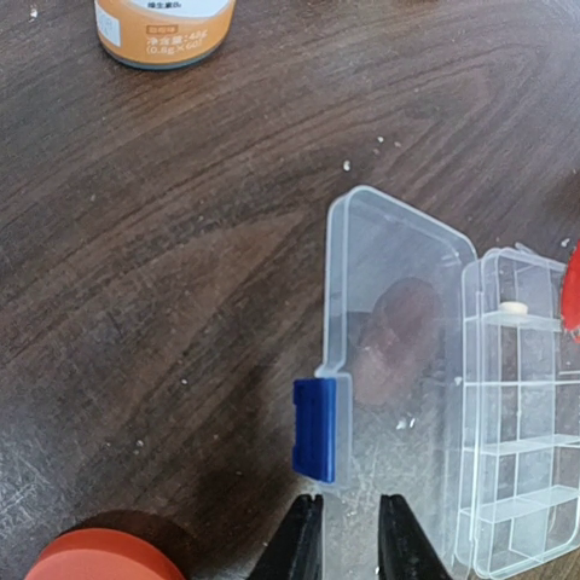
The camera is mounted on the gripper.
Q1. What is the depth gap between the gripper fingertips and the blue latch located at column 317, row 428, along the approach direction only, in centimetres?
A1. 0.8 cm.

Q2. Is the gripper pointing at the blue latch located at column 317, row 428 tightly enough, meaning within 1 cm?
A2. No.

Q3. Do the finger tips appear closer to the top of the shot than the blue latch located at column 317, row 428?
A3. No.

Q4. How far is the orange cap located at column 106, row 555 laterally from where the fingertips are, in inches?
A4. Left 2.5 in.

